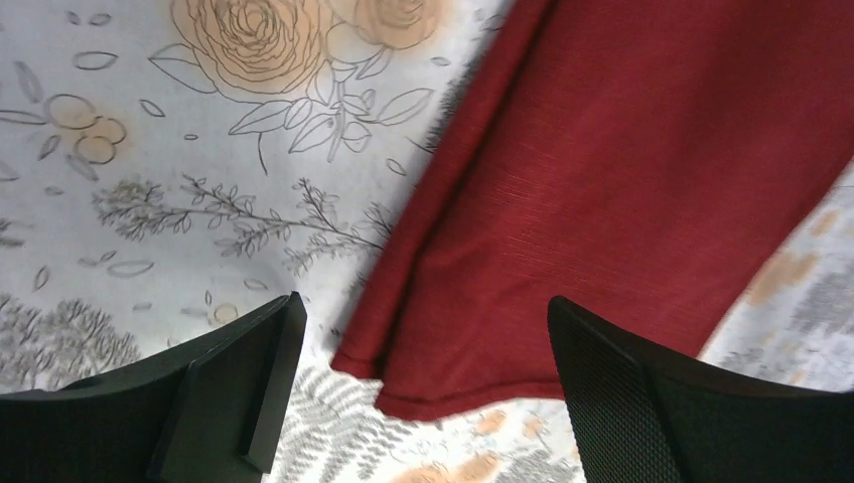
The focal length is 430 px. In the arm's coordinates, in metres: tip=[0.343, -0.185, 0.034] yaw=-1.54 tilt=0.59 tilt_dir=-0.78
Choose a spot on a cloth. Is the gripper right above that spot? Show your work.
Cloth: pixel (648, 146)
Going straight down, the gripper lands at: (405, 279)
Gap right in the image ≈ 0.122 m
Gap up in the image ≈ 0.036 m
Image right, in the arm's axes = (cos(yaw), sin(yaw)) = (cos(-1.54), sin(-1.54)) = (0.031, -1.000)
Image up, in the arm's axes = (-sin(yaw), cos(yaw)) = (1.000, 0.031)
Move = gap right · image right + gap up · image up = 0.122 · (0.031, -1.000) + 0.036 · (1.000, 0.031) = (0.040, -0.121) m
New position = tip + move = (0.343, -0.185) + (0.040, -0.121) = (0.383, -0.306) m
Distance to move = √(0.040² + (-0.121)²) = 0.127 m
Lined up (within 0.02 m)? 0.127 ≥ 0.02, so no
